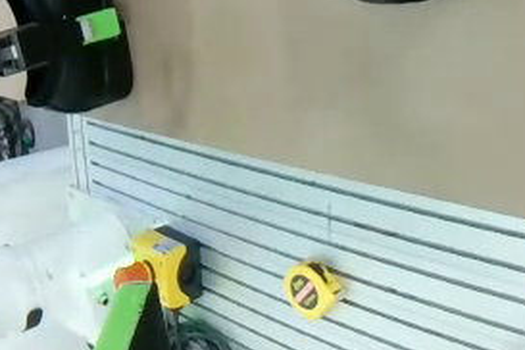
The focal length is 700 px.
Q1. How much is the width of the yellow tape measure at pixel 310,287?
A1. Best guess: 5.9 centimetres.

